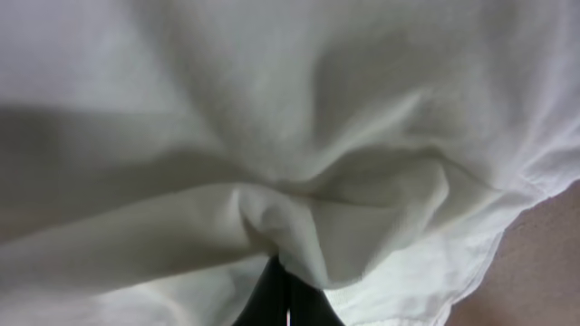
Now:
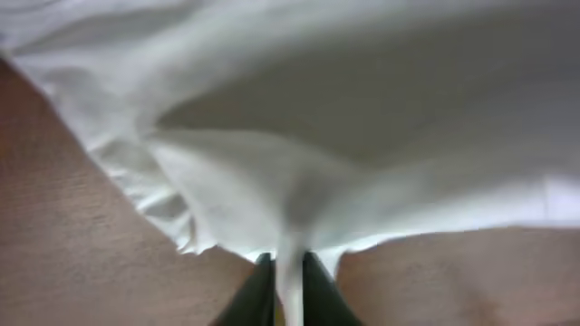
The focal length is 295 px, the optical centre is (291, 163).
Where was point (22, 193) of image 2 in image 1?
out of view
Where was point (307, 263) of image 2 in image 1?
on the gripper
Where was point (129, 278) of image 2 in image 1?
out of view
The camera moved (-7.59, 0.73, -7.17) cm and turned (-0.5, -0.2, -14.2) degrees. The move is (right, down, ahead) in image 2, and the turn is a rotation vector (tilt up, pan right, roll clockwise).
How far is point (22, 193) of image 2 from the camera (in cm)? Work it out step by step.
Match in image 1: out of view, so can't triangulate
Depth by eye ≈ 14.7 cm
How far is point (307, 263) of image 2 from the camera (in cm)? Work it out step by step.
Match in image 1: it moves with the camera, so can't triangulate
Depth by eye ≈ 8.3 cm
